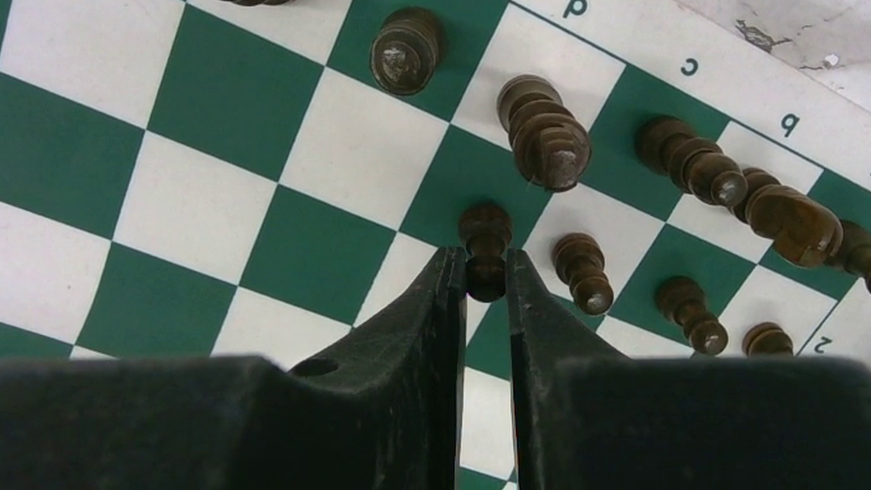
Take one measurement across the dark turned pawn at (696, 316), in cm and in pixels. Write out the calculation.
Actual span ≈ 2.8 cm
Opposite edges: (664, 282), (724, 347)
Span in pixels = √((724 - 664)² + (347 - 282)²) = 88 px
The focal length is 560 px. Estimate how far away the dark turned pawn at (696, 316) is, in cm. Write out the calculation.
Distance = focal length × actual span / span in pixels = 560 × 2.8 / 88 = 17.8 cm
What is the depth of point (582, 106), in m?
0.159
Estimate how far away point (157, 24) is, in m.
0.141
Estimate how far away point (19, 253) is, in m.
0.159
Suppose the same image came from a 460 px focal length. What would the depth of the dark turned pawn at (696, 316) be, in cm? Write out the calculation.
Distance = focal length × actual span / span in pixels = 460 × 2.8 / 88 = 14.6 cm
